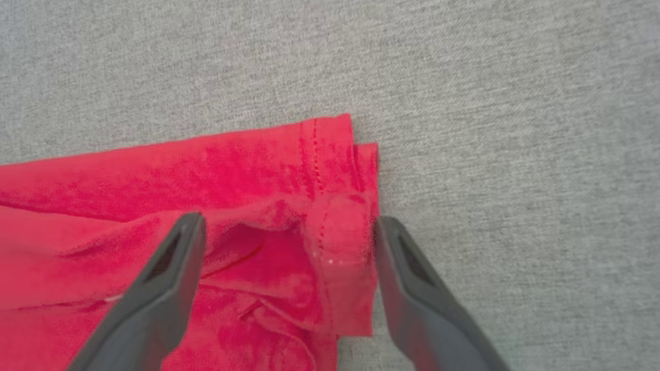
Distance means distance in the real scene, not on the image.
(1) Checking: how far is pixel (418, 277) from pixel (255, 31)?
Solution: 11.7 cm
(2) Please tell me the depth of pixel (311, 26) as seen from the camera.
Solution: 15.8 cm
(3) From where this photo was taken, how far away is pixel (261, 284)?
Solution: 13.8 cm
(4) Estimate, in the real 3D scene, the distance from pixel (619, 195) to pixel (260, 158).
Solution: 10.8 cm
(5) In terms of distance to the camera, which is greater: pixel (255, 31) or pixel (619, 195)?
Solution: pixel (255, 31)
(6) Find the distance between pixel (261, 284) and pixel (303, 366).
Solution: 2.9 cm
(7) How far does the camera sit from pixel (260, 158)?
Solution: 14.4 cm
